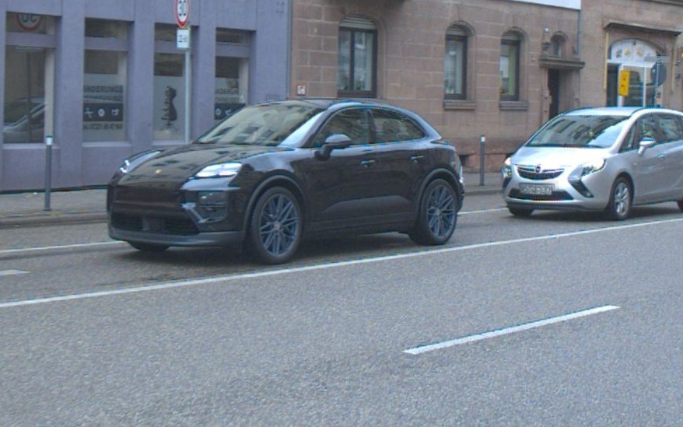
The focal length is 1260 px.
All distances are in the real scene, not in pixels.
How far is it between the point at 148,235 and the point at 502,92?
2414 centimetres

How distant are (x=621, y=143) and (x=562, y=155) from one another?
1.01 meters

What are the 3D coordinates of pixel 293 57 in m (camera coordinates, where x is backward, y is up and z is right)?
(-24.98, 2.95, -0.96)

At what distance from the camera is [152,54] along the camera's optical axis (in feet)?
71.4

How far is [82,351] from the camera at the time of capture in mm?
7944

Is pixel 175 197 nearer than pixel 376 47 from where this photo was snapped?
Yes

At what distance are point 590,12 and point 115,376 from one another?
97.4 ft

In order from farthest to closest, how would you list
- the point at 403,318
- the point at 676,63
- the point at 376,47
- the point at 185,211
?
the point at 676,63
the point at 376,47
the point at 185,211
the point at 403,318

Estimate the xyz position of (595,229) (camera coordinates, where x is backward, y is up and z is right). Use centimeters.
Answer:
(-1693, -19, 337)

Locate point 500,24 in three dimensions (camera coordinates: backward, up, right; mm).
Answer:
(-31201, 4488, 3962)

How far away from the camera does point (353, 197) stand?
43.1ft

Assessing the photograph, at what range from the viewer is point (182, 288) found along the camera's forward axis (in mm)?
10770

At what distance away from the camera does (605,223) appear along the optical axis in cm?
1816

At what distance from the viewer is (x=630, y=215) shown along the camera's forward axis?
1940 cm

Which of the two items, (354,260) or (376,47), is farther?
(376,47)

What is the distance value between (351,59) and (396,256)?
14.1 metres

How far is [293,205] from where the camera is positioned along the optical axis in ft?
41.3

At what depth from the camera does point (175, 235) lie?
12.2 meters

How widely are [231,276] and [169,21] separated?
37.7 ft

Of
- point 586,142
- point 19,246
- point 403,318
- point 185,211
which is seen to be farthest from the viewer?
point 586,142

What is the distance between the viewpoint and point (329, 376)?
24.3ft

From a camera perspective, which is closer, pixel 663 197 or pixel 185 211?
pixel 185 211

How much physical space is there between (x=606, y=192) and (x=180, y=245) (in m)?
8.27
